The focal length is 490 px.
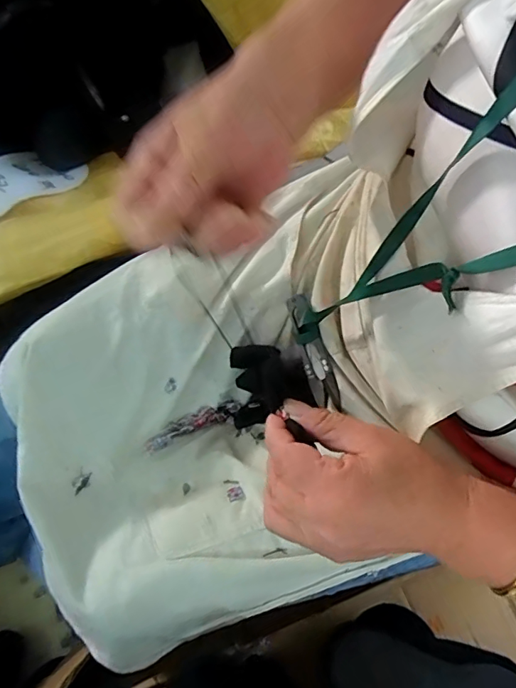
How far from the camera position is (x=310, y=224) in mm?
427

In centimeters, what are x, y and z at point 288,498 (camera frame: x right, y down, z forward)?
(1.8, 9.0, 28.7)

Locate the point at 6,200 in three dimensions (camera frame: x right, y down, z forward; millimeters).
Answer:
(-381, -219, 748)

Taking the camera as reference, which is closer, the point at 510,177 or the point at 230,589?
the point at 510,177

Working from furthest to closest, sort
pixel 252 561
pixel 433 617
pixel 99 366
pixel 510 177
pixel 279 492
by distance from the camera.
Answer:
pixel 433 617 → pixel 99 366 → pixel 252 561 → pixel 279 492 → pixel 510 177

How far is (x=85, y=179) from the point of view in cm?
83.0

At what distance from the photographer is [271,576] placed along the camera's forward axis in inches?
15.58

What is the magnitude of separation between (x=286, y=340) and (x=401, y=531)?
20.5 cm

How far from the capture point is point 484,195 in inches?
9.00

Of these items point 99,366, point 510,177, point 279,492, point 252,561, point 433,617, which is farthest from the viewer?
point 433,617

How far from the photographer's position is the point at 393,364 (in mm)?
325

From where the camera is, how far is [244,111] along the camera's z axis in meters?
0.266

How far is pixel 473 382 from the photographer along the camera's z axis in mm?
259

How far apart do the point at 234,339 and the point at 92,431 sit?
0.520ft

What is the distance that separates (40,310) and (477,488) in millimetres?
728

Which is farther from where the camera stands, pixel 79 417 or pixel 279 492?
pixel 79 417

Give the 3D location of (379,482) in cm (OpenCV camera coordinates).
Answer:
(6.5, 7.4, 26.5)

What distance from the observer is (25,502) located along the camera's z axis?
42.7 cm

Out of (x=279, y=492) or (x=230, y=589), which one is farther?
(x=230, y=589)

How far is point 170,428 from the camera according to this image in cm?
46.7

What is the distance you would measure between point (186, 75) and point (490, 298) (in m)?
0.974

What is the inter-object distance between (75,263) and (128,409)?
257 millimetres

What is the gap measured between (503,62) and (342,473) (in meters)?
0.202
